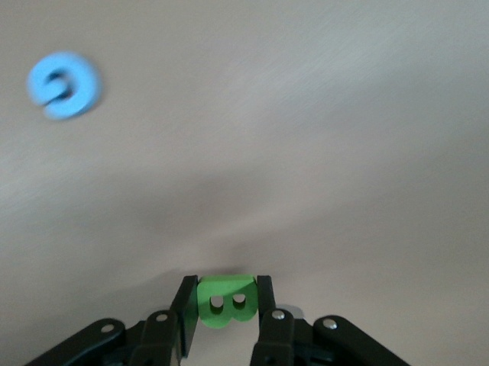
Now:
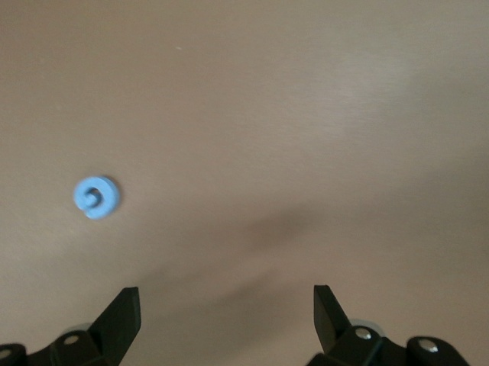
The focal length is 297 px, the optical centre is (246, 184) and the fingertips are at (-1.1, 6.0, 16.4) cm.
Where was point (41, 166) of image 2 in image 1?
out of view
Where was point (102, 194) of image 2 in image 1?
[76, 83]
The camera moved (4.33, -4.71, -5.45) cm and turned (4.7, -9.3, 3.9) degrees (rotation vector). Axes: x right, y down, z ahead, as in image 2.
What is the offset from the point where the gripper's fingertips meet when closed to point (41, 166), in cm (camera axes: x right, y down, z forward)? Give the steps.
Match in image 1: out of view, so can't triangulate
Depth ≈ 23.8 cm
Right of the camera ≈ -16.6 cm
Down from the camera ≈ -1.4 cm
Offset = (right, down, depth) − fingertips = (-16.6, -1.4, 23.8) − (-1.1, 6.0, 16.4) = (-15.5, -7.4, 7.4) cm
Between the fingers? no
